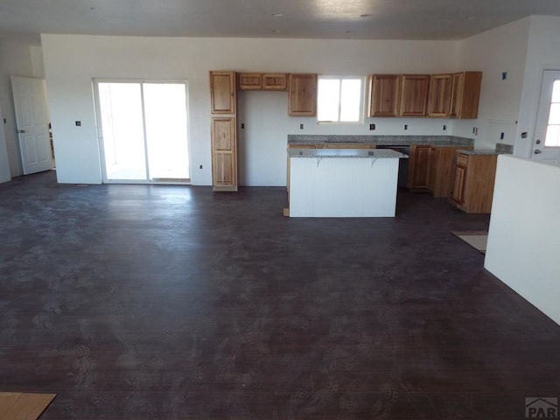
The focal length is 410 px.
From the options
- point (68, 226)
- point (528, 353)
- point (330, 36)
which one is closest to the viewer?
point (528, 353)

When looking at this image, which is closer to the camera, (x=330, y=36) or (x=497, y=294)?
(x=497, y=294)

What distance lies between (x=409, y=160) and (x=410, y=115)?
0.87 metres

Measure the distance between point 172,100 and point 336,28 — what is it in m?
3.61

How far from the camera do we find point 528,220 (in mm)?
3490

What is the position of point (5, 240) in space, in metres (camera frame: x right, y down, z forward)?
(-3.36, 0.37, 4.97)

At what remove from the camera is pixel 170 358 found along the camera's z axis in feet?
8.74

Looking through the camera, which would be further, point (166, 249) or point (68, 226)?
point (68, 226)

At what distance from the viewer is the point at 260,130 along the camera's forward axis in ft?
26.6

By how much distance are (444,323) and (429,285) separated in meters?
0.70

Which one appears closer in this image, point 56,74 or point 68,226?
point 68,226

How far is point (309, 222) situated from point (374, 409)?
3.71 metres

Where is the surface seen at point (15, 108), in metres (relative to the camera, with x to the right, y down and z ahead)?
(-5.85, -2.25, 8.96)

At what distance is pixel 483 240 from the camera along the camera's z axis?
5051 mm

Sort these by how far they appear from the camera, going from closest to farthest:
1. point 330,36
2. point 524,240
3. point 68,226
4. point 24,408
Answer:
point 24,408, point 524,240, point 68,226, point 330,36

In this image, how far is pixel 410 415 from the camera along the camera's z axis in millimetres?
2184

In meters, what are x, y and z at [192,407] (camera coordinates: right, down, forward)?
(-0.48, 1.09, 2.23)

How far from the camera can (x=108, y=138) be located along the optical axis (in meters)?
8.52

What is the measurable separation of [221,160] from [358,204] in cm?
292

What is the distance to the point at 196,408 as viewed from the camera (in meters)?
2.23

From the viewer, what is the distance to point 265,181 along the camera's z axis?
836cm

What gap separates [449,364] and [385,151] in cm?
407

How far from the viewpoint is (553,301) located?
10.4 ft
